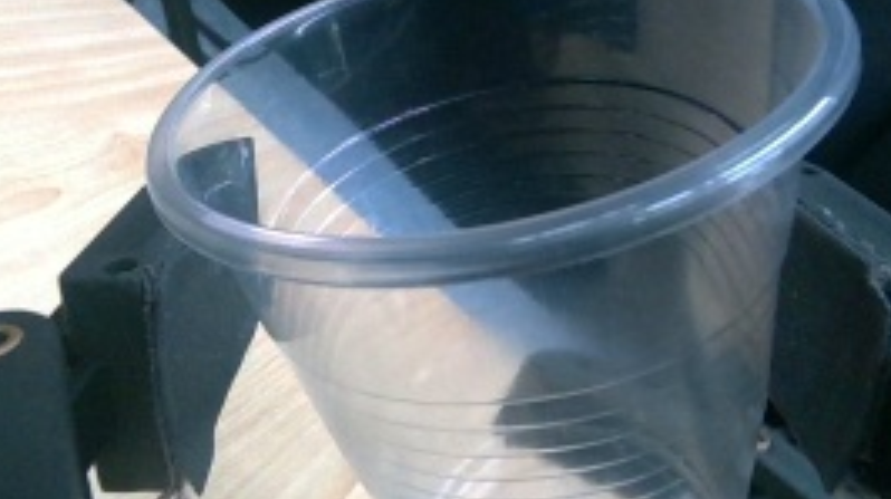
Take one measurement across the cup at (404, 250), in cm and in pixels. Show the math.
True size ≈ 5.8 cm
Edges: (191, 247), (780, 256)
Size in pixels = √((780 - 191)² + (256 - 247)²) = 589 px
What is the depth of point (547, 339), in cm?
6.3
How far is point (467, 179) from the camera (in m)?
0.141
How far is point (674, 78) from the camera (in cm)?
10.4
